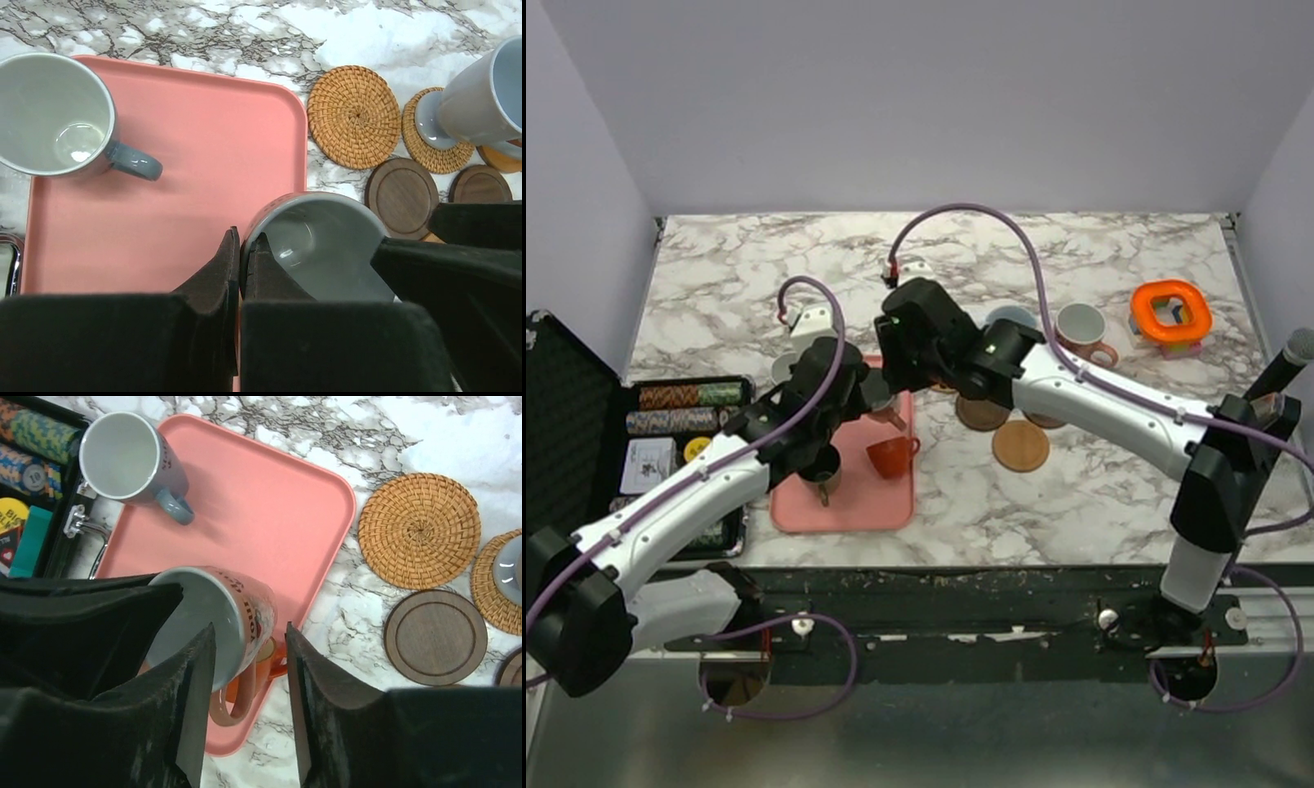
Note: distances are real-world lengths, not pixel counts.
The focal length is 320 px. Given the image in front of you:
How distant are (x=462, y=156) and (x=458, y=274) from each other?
32.5cm

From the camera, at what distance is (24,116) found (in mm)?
199

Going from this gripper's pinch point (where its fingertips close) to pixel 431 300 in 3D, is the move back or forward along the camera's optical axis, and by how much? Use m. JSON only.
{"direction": "back", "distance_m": 0.046}

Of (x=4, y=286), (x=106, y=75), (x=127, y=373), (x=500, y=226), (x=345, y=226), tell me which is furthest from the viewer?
(x=106, y=75)

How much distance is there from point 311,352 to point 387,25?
0.404 m

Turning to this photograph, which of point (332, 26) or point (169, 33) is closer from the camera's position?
point (169, 33)

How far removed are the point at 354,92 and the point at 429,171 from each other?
4.74 inches

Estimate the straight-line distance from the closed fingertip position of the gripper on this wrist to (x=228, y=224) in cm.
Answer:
13.7

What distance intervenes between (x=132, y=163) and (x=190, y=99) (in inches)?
4.14

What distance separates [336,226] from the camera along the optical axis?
15.5 cm

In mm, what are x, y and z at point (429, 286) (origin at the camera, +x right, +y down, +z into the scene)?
(54, 28, 102)

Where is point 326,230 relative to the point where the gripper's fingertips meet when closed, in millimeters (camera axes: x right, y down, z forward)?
(38, -3, 14)

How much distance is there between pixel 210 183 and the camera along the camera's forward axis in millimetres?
282

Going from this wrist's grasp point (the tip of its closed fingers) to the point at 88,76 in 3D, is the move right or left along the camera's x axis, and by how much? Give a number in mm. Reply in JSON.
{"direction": "left", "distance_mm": 94}

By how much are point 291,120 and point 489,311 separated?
247mm

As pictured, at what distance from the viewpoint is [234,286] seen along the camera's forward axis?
3.39 inches

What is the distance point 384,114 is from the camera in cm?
33.3

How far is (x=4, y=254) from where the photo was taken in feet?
0.778

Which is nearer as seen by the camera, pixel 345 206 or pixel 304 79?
pixel 345 206

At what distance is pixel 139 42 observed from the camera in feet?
0.907

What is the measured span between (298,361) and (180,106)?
0.278 metres

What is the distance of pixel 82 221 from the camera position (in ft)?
0.827

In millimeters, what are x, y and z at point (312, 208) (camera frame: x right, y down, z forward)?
(24, 4, 154)

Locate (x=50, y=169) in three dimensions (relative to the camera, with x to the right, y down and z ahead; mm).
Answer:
(-140, -20, 207)

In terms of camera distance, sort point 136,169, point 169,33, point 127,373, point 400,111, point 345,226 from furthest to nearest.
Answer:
point 400,111 → point 169,33 → point 136,169 → point 345,226 → point 127,373

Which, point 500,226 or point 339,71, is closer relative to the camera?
point 500,226

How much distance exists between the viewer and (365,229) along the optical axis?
0.140m
